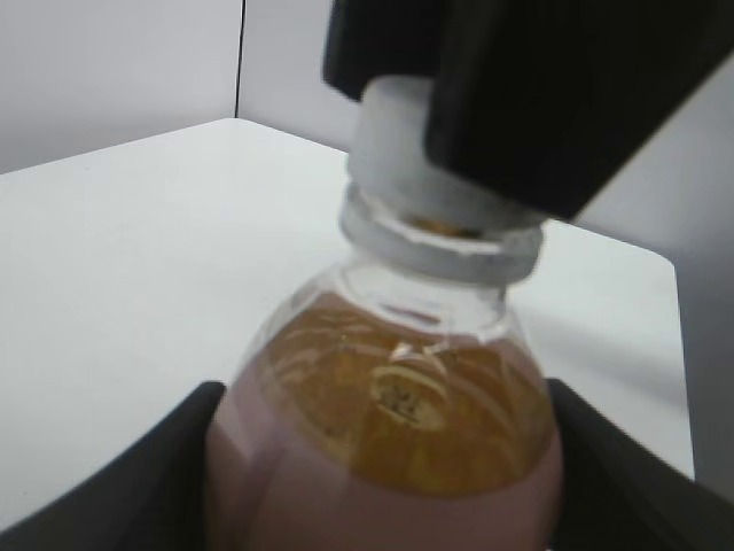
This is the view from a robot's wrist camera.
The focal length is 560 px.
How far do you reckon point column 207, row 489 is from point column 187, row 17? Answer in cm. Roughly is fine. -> 66 cm.
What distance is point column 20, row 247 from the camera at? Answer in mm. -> 388 mm.
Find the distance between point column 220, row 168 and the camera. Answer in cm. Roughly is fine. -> 58 cm.
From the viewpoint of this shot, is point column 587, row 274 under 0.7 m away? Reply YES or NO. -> YES.
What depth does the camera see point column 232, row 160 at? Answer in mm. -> 609 mm.
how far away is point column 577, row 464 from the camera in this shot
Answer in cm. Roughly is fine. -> 9 cm.
